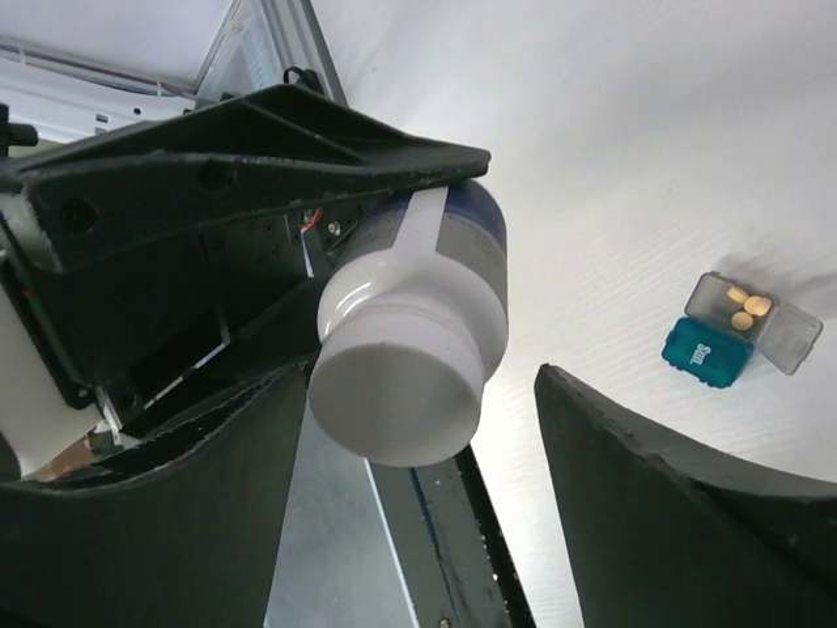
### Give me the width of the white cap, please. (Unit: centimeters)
3.7 centimeters

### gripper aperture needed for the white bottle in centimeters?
4.9 centimeters

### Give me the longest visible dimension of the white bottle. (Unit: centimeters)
7.7 centimeters

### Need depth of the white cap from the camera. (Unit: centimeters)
10.9 centimeters

